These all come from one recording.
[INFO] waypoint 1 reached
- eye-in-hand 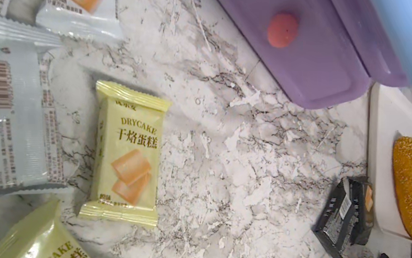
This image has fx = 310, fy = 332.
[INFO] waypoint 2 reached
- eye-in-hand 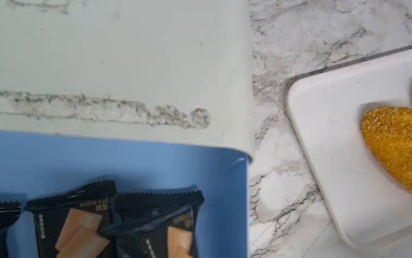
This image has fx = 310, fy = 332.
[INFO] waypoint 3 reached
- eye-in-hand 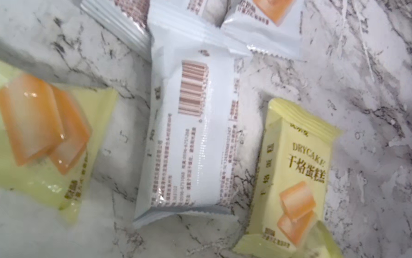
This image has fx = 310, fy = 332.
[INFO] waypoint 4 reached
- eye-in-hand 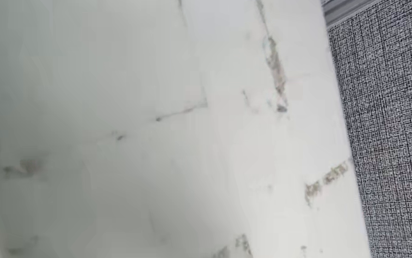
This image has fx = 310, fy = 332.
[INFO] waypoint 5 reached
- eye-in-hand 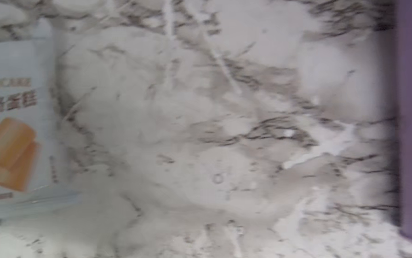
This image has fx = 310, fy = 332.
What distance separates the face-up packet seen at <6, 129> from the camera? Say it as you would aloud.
fourteen centimetres
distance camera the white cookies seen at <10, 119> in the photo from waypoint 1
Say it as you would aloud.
fourteen centimetres
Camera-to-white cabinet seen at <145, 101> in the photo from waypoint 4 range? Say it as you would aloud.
ten centimetres
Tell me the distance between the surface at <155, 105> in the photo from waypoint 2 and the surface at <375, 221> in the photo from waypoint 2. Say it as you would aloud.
thirty-six centimetres
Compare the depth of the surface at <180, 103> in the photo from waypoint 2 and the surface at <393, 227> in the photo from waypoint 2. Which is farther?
the surface at <393, 227> in the photo from waypoint 2
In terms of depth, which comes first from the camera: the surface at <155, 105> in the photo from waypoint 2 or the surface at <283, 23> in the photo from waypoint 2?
the surface at <155, 105> in the photo from waypoint 2
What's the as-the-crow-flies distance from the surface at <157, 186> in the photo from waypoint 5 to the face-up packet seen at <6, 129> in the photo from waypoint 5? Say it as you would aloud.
eight centimetres
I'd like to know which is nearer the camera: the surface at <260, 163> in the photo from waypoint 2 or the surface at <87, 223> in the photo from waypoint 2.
the surface at <87, 223> in the photo from waypoint 2
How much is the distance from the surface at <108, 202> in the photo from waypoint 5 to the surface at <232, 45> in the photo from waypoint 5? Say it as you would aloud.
eleven centimetres
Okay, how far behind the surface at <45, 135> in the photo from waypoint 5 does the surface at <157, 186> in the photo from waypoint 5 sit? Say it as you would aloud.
two centimetres
